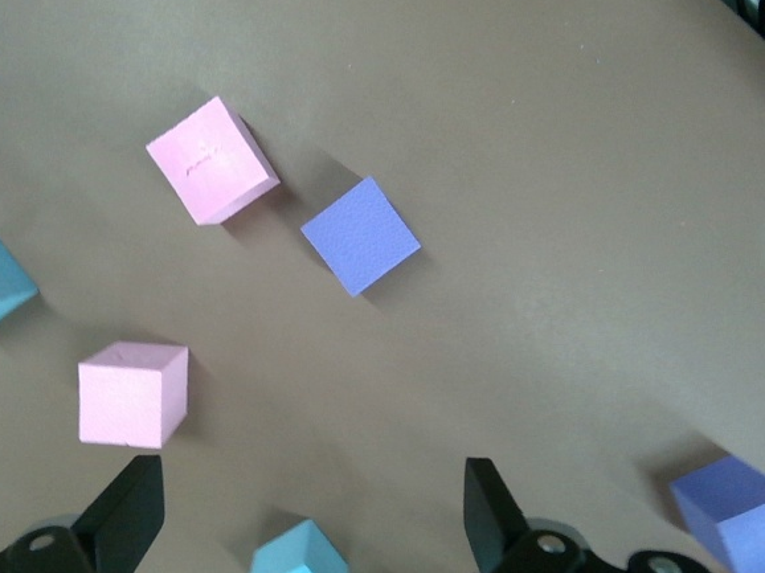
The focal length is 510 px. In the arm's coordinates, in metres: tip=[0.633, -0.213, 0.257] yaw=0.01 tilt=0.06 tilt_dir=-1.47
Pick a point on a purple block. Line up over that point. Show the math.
Purple block: at (719, 498)
Spot straight below the gripper: (331, 322)
Error right in the picture ≈ 0.310 m
Error up in the picture ≈ -0.146 m
Picture right, in the arm's axes = (cos(yaw), sin(yaw)) = (cos(0.01), sin(0.01)) = (1.000, 0.010)
Picture up, in the arm's axes = (-sin(yaw), cos(yaw)) = (-0.010, 1.000)
Move = error right × picture right + error up × picture up = 0.310 × (1.000, 0.010) + (-0.146) × (-0.010, 1.000) = (0.311, -0.143) m
New position = tip + move = (0.633, -0.213) + (0.311, -0.143) = (0.944, -0.356) m
Distance to move = √(0.311² + (-0.143)²) = 0.342 m
Already lined up (within 0.02 m)? 0.342 ≥ 0.02, so no
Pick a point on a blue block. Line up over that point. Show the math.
Blue block: at (363, 240)
Spot straight below the gripper: (331, 322)
Error right in the picture ≈ 0.026 m
Error up in the picture ≈ 0.069 m
Picture right, in the arm's axes = (cos(yaw), sin(yaw)) = (cos(0.01), sin(0.01)) = (1.000, 0.010)
Picture up, in the arm's axes = (-sin(yaw), cos(yaw)) = (-0.010, 1.000)
Move = error right × picture right + error up × picture up = 0.026 × (1.000, 0.010) + 0.069 × (-0.010, 1.000) = (0.025, 0.069) m
New position = tip + move = (0.633, -0.213) + (0.025, 0.069) = (0.658, -0.144) m
Distance to move = √(0.025² + 0.069²) = 0.073 m
Already lined up (within 0.02 m)? 0.073 ≥ 0.02, so no
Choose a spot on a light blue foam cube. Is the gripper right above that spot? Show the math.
Light blue foam cube: at (298, 568)
Spot straight below the gripper: (331, 322)
Error right in the picture ≈ -0.030 m
Error up in the picture ≈ -0.186 m
Picture right, in the arm's axes = (cos(yaw), sin(yaw)) = (cos(0.01), sin(0.01)) = (1.000, 0.010)
Picture up, in the arm's axes = (-sin(yaw), cos(yaw)) = (-0.010, 1.000)
Move = error right × picture right + error up × picture up = -0.030 × (1.000, 0.010) + (-0.186) × (-0.010, 1.000) = (-0.028, -0.186) m
New position = tip + move = (0.633, -0.213) + (-0.028, -0.186) = (0.605, -0.399) m
Distance to move = √((-0.028)² + (-0.186)²) = 0.188 m
Lined up (within 0.02 m)? 0.188 ≥ 0.02, so no
